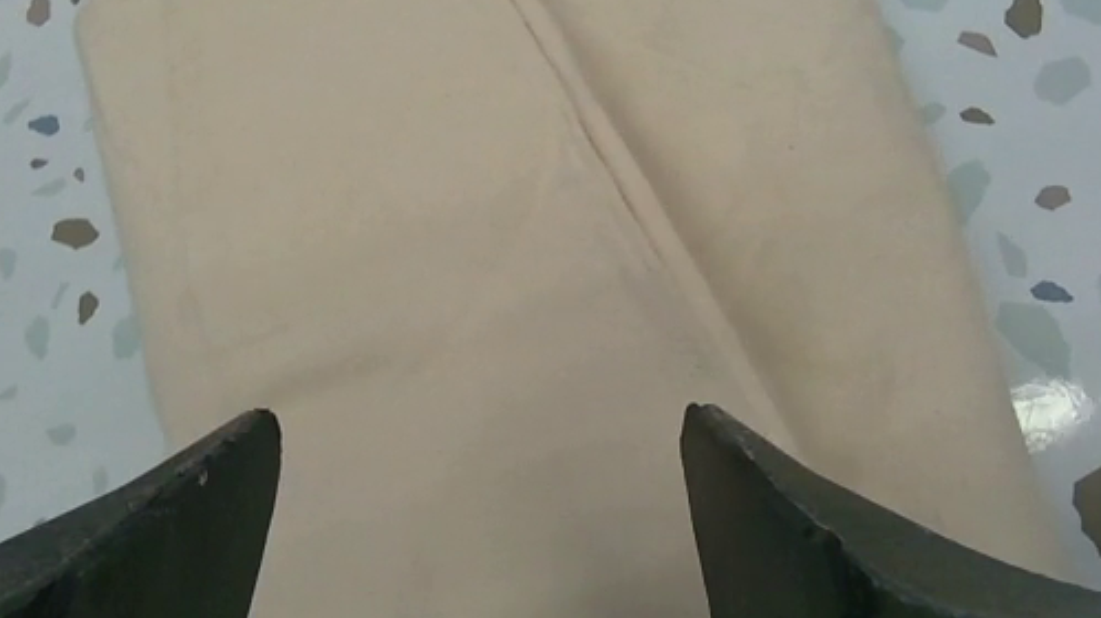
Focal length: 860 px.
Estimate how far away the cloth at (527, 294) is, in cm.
25.6
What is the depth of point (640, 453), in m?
0.214
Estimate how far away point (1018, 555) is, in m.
0.220
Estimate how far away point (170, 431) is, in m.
0.261
